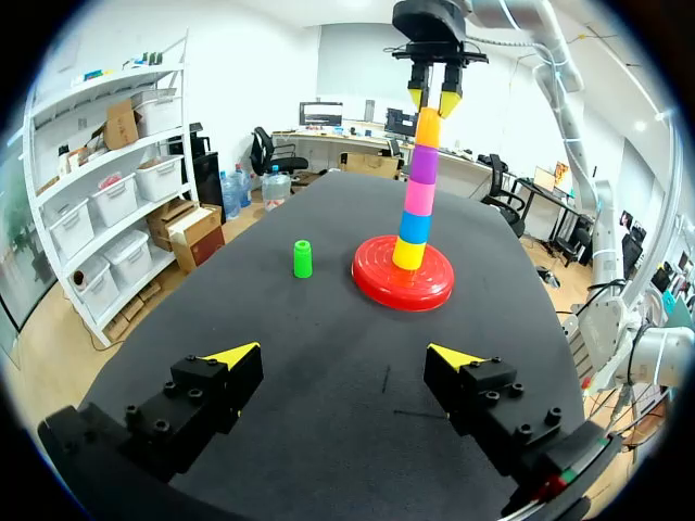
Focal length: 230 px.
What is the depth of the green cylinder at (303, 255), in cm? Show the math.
Real size ≈ 5.7 cm
Edge pixels: (303, 240), (303, 277)
Size in the image = 277 − 240 = 37 px
Distance from the camera = focal length × real size / size in the image = 230 × 5.7 / 37 = 35.4 cm
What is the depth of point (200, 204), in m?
1.535
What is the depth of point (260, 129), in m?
2.022
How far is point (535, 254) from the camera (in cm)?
216.4
